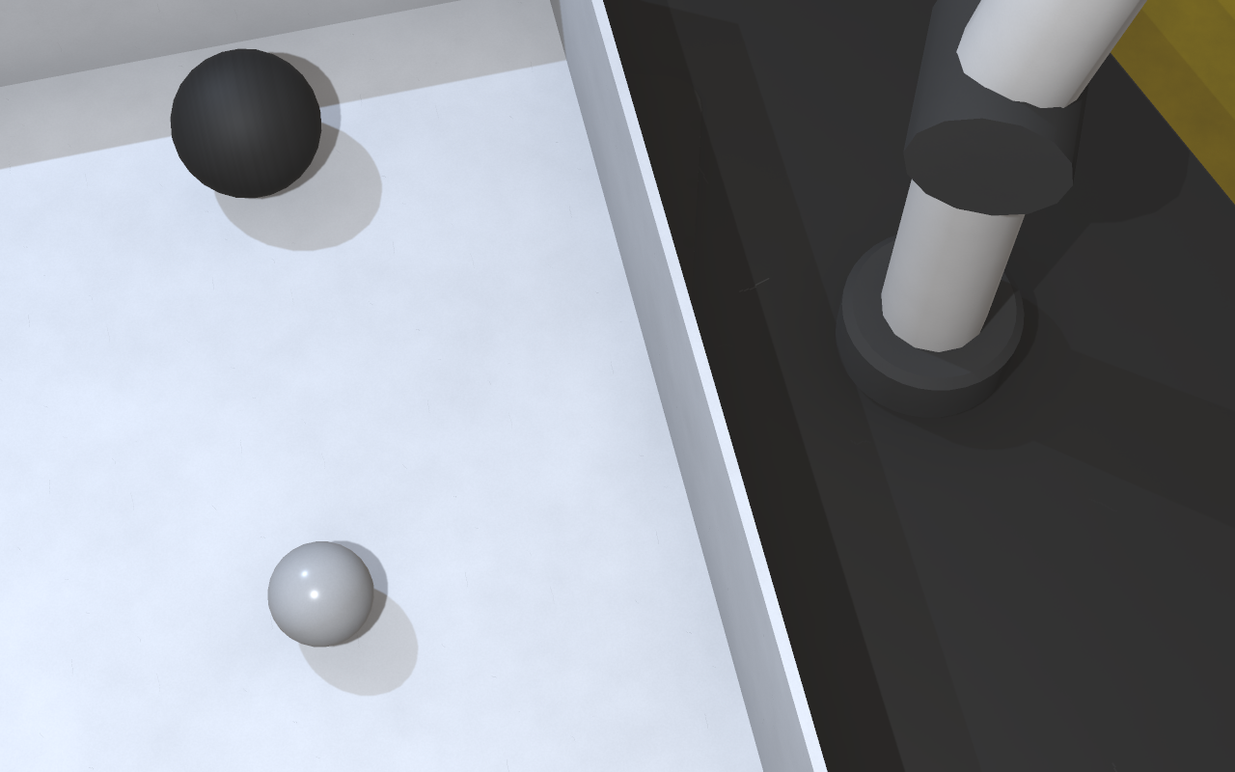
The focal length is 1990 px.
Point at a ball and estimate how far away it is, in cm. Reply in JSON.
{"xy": [320, 593], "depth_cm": 78.8}
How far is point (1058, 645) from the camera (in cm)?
82.8
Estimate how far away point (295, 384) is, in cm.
87.4
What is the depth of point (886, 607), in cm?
83.4
